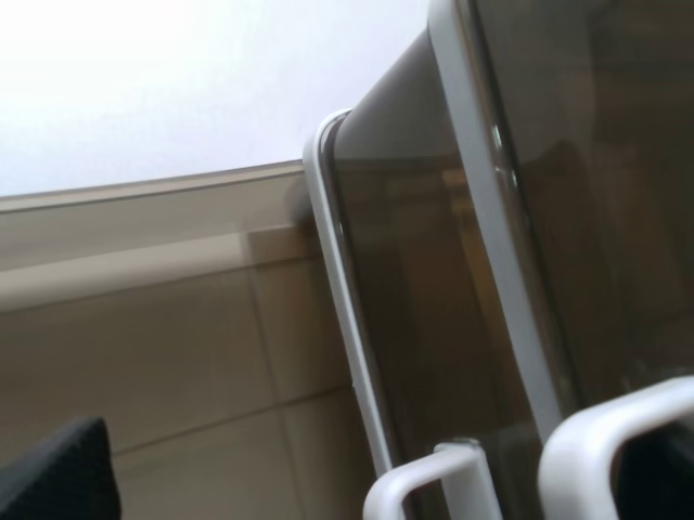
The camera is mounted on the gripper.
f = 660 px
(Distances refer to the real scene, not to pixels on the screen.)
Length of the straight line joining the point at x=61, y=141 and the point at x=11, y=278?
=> ~6.3 cm
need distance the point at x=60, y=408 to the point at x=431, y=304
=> Just about 16.7 cm.
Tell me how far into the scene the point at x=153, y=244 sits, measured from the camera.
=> Estimated at 29.6 cm.
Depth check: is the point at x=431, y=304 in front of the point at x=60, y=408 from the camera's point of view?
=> Yes.
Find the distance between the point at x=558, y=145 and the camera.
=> Close to 15.4 cm.
